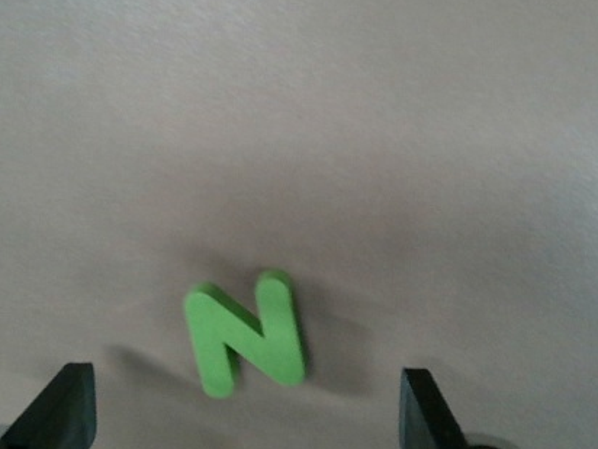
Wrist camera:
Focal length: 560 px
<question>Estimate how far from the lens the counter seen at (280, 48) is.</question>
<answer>The counter seen at (280, 48) sits about 14.7 centimeters away.</answer>
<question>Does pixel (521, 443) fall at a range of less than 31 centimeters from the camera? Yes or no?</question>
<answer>Yes.</answer>
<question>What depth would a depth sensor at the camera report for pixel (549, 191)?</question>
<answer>Roughly 15.5 centimeters.</answer>
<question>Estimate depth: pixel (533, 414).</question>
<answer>Maybe 17.0 centimeters.</answer>
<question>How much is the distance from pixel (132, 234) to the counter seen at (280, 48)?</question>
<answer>~6.6 centimeters</answer>
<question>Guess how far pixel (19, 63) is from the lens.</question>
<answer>It's 14.8 centimeters away.</answer>
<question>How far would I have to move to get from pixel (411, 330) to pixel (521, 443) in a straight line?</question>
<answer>It comes to 4.9 centimeters.</answer>
